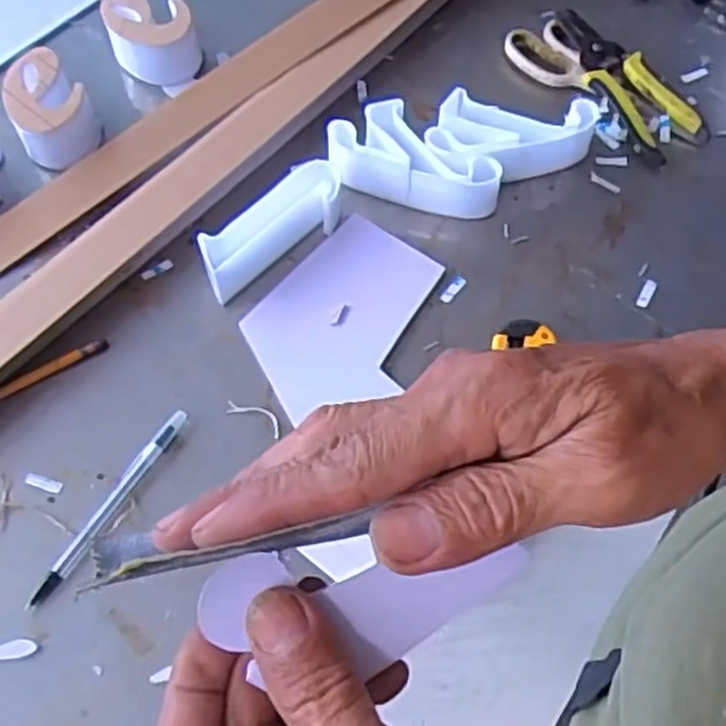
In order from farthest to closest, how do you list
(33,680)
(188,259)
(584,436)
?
(188,259), (33,680), (584,436)

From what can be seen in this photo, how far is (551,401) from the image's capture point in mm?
215

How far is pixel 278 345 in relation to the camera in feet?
1.875

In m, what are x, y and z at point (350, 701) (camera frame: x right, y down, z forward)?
(-0.003, 0.089, 0.209)

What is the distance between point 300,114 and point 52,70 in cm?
20.3

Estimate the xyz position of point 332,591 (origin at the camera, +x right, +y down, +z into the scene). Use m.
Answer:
(-0.009, 0.068, 0.235)

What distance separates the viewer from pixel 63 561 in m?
0.494

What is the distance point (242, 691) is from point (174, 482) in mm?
306

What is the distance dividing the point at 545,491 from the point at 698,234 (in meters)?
0.490

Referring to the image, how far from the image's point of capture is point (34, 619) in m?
0.478

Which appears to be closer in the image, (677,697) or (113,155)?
(677,697)

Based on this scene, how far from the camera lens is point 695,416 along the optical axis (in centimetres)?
22.3

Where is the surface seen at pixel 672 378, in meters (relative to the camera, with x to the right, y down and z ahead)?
(0.089, 0.004, 0.228)

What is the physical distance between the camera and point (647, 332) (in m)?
0.588

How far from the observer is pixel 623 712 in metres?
0.339

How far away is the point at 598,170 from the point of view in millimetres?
661

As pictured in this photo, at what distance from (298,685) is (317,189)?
0.437 m

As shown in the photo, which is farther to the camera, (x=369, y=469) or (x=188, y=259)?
(x=188, y=259)

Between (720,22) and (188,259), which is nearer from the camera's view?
(188,259)

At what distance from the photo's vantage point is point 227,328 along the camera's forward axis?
586 millimetres

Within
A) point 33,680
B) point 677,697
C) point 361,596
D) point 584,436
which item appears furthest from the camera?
point 33,680

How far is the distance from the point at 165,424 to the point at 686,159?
472 millimetres

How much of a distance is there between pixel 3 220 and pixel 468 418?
0.513 meters
